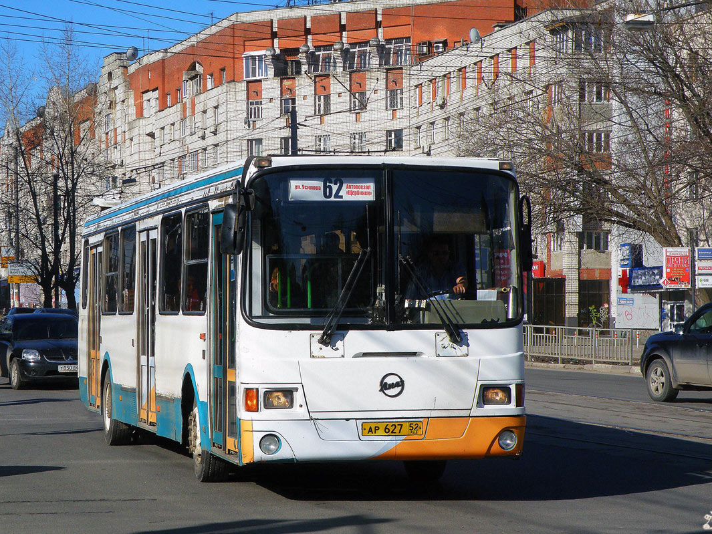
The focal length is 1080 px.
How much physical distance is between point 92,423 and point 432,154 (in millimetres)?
47737

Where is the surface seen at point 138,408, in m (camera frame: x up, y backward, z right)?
(-1.50, -11.48, -2.32)

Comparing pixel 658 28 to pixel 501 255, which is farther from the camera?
pixel 658 28

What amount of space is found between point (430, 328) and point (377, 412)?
0.75m

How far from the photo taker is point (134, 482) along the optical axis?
9.60 m

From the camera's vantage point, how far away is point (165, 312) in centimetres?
1050

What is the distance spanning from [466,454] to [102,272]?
693 centimetres

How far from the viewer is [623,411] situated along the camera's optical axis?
1680 centimetres

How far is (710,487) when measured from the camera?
9.19 m

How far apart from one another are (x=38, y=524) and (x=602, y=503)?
423cm

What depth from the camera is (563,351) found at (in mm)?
31411

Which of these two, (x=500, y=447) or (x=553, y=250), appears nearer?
(x=500, y=447)

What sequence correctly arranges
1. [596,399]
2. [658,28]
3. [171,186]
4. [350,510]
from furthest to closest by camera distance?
[658,28]
[596,399]
[171,186]
[350,510]

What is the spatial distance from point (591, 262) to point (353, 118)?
1863 cm

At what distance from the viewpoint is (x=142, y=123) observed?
261ft

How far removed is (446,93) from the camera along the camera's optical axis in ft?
192

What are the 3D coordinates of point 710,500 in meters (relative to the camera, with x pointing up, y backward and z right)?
(-1.84, -8.49, 2.78)

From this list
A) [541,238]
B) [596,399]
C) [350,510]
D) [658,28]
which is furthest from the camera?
[541,238]

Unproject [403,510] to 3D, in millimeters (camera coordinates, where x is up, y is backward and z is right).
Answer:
(-1825, -8074, 355)

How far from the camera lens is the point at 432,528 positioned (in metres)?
7.33

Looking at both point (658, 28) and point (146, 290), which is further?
point (658, 28)

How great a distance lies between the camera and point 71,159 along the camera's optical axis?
54.3 metres

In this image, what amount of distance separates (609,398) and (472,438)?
1189 centimetres
